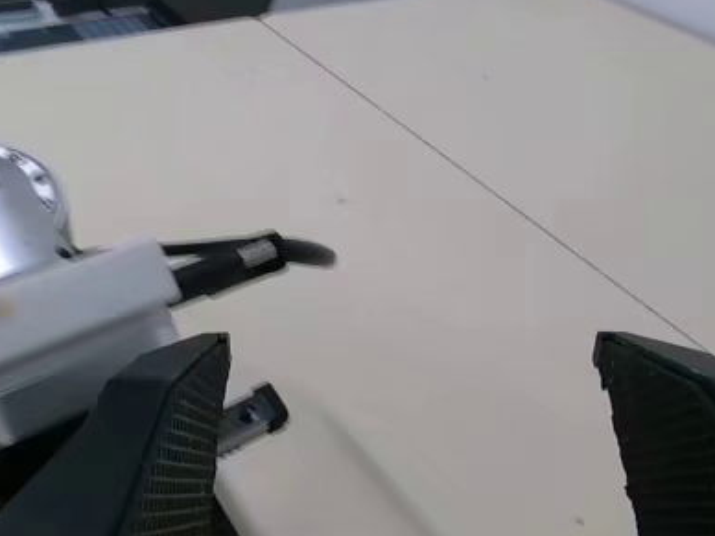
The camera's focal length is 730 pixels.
Pixel (x=262, y=479) closer than 59 centimeters to the lens? Reply YES or NO.
YES

Which sits closer to the camera, pixel (x=146, y=323) or pixel (x=203, y=435), in this frame? Answer in a sentence.
Of pixel (x=146, y=323) and pixel (x=203, y=435), the camera is closer to pixel (x=203, y=435).

Which is further off, pixel (x=4, y=175) or pixel (x=505, y=461)? Answer in a sentence.
In this photo, of pixel (x=4, y=175) and pixel (x=505, y=461), the more distant one is pixel (x=505, y=461).

what is distance of pixel (x=491, y=525) to the camera
Answer in centimetres. Answer in a sentence.
Pixel (x=491, y=525) appears at a camera distance of 27.5 centimeters.

How far away does pixel (x=498, y=157) sit from the point where this was shot in centimetres? Answer in a sentence.
The photo places pixel (x=498, y=157) at a depth of 50.7 centimeters.

